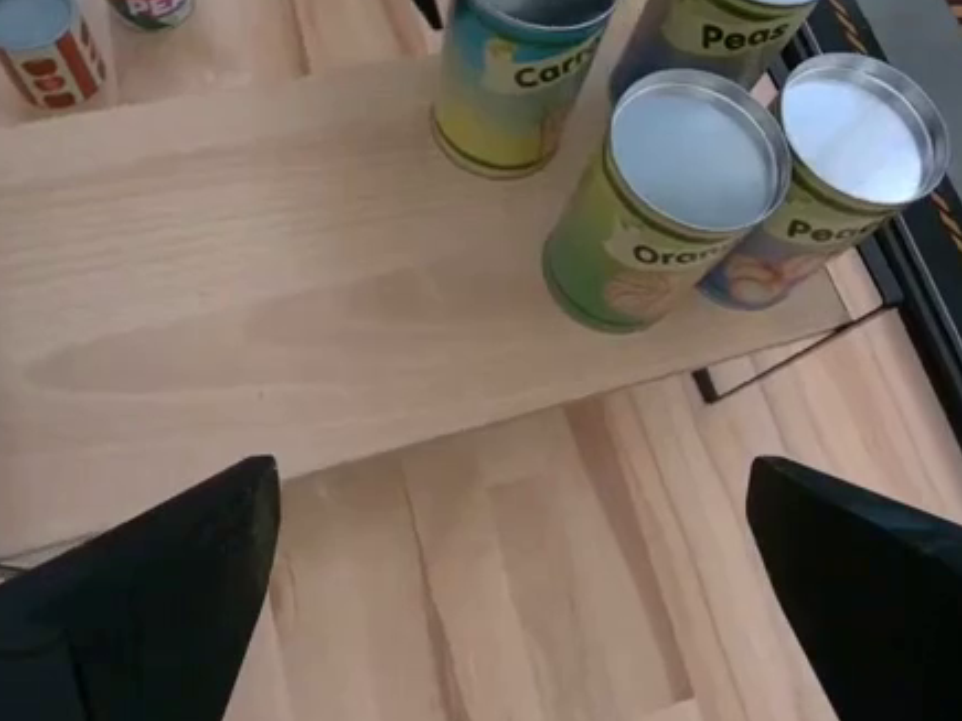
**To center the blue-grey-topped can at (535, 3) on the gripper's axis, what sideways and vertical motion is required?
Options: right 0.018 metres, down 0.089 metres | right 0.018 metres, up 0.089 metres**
right 0.018 metres, up 0.089 metres

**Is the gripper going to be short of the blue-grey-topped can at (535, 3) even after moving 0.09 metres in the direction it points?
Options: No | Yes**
Yes

